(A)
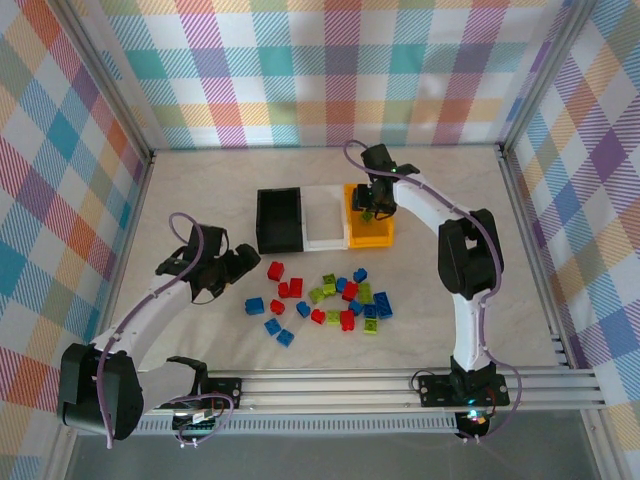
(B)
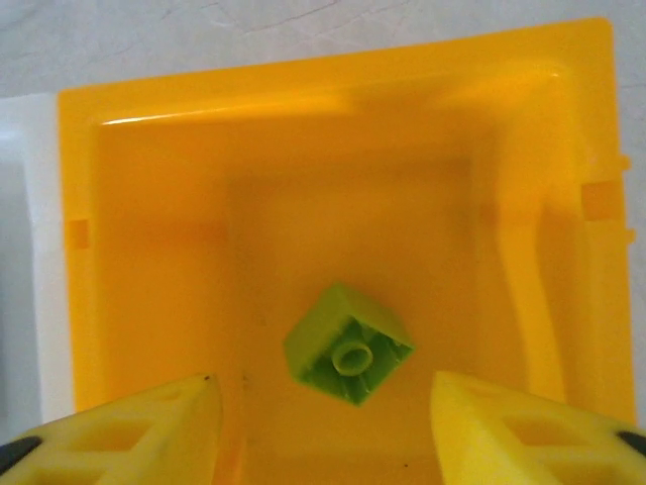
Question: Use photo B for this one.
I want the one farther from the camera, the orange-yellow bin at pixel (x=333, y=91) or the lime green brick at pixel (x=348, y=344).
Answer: lime green brick

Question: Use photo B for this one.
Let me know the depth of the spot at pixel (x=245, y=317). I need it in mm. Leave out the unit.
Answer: 163

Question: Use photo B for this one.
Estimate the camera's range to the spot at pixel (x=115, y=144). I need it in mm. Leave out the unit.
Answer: 93

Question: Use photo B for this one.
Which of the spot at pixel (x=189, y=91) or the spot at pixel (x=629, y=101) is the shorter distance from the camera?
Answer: spot at pixel (x=189, y=91)

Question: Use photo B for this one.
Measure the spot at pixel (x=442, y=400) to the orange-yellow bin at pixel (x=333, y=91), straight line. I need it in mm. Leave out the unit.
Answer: 68

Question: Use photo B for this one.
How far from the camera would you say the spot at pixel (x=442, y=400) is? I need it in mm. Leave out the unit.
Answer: 81

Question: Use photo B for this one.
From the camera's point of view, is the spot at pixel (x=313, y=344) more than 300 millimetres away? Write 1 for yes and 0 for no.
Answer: 0

